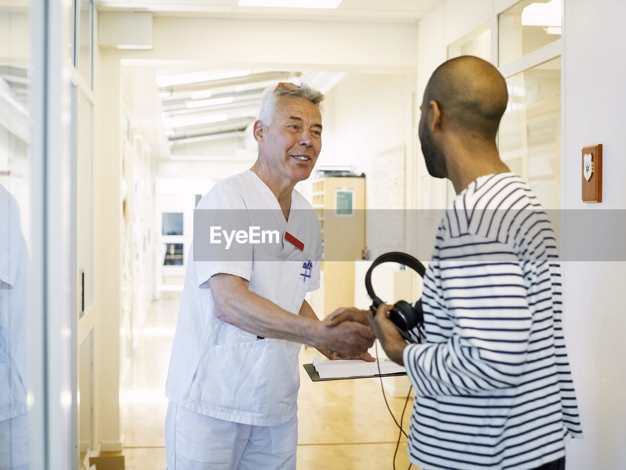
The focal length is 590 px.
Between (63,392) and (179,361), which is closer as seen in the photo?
(63,392)

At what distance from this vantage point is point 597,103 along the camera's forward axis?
2294mm

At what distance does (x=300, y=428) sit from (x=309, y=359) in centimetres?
210

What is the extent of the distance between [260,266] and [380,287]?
13.0ft

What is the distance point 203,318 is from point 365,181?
559cm

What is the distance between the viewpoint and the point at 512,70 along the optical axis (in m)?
3.13

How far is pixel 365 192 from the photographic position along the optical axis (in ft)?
23.4

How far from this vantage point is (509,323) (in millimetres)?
1006

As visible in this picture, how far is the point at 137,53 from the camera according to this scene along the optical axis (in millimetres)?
3897

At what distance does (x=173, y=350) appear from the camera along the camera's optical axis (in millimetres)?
1843

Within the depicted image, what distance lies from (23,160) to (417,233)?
3.47 meters

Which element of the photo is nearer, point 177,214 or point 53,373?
point 53,373

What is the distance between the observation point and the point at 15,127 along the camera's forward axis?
4.77 feet

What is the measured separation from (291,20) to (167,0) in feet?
2.88

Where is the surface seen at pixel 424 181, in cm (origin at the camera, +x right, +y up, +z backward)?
(82, 40, -442)

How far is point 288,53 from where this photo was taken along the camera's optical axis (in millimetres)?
4087

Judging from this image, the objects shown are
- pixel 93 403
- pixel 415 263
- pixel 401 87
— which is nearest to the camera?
pixel 415 263

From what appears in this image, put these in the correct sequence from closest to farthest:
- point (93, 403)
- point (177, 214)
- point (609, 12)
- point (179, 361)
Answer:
point (179, 361) < point (609, 12) < point (93, 403) < point (177, 214)

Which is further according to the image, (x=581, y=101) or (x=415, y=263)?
(x=581, y=101)

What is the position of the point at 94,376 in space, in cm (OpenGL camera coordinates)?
(-137, -89, -368)

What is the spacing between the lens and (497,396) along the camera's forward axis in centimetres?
111

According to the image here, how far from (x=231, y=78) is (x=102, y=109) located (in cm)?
388

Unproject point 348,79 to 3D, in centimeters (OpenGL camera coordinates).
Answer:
(47, 210, -802)
